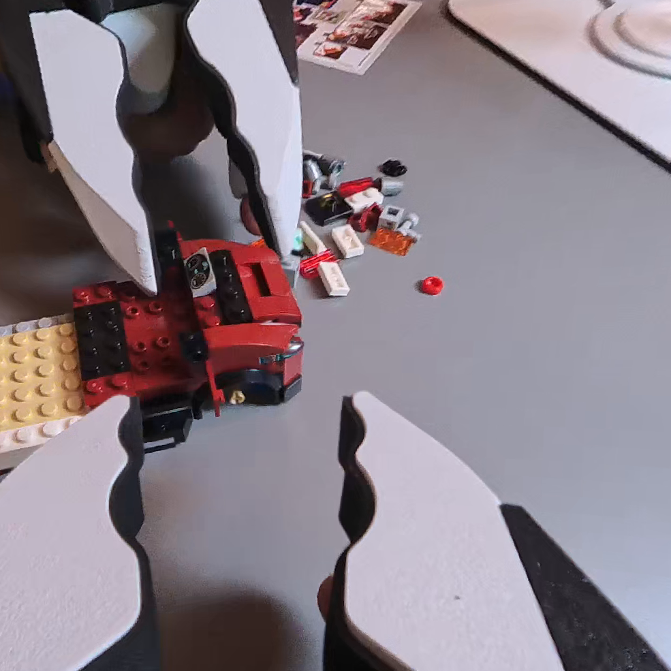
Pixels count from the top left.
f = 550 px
How far back from the lens is point (80, 347)?
A) 2.9in B) 10.3in C) 6.7in D) 4.4in
Answer: C
Point (560, 54) and point (162, 544): which one is nearer to the camera?
A) point (560, 54) B) point (162, 544)
Answer: B
Which is nearest the camera out of point (86, 430) and point (303, 221)?
A) point (303, 221) B) point (86, 430)
Answer: B
Which is nearer to the camera, would you say: point (17, 578) or point (601, 306)?
A) point (17, 578) B) point (601, 306)
Answer: A
how far is point (17, 578) from point (601, 306) in real life
A) 14.0in B) 9.2in
Answer: B
